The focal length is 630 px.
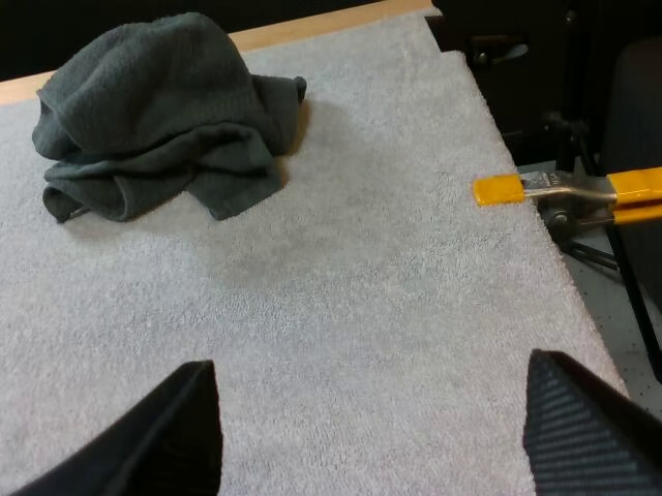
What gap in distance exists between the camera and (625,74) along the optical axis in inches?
30.09

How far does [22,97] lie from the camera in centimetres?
68.2

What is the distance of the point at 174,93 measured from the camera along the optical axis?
0.49 meters

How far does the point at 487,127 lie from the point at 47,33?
64.1 cm

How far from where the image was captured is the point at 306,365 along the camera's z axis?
38.5 centimetres

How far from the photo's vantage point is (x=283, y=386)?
14.87 inches

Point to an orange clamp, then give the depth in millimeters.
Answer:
[579, 188], 439 millimeters

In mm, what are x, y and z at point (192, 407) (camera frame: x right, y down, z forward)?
(-23, 24, 99)

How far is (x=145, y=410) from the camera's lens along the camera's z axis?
92 mm

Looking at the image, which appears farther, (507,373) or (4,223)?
(4,223)

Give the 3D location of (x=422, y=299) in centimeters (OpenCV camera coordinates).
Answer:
(5.4, 2.7, 40.5)

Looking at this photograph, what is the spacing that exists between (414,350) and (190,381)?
0.29 meters

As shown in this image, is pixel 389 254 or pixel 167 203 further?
pixel 167 203

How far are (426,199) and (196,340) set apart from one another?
0.20 m

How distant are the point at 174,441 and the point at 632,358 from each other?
36.45 inches

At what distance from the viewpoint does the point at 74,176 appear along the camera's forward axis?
50.1cm

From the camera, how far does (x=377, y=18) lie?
2.310 ft

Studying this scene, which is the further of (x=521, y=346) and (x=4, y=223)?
(x=4, y=223)
